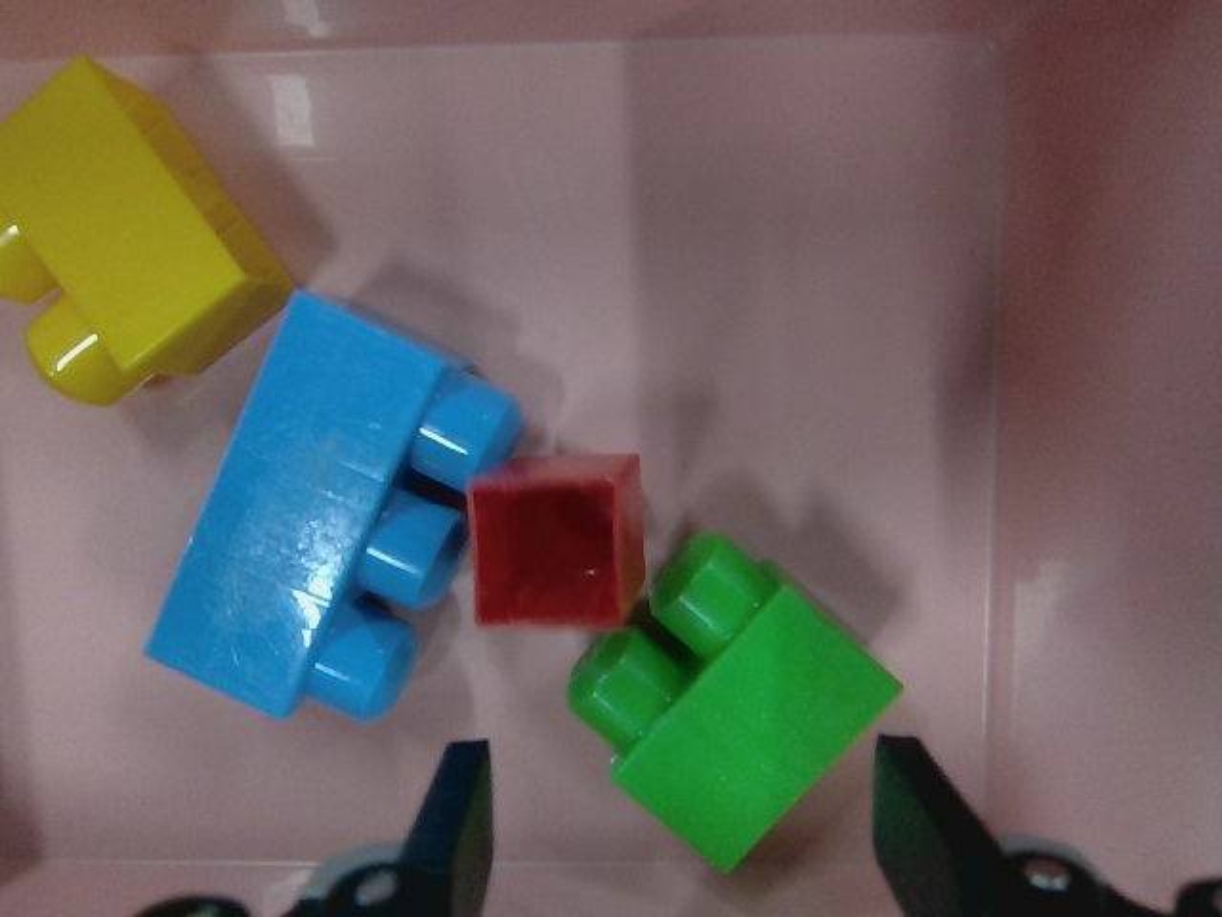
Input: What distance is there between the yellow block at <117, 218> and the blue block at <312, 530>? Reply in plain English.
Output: Going straight from the yellow block at <117, 218> to the blue block at <312, 530> covers 84 millimeters.
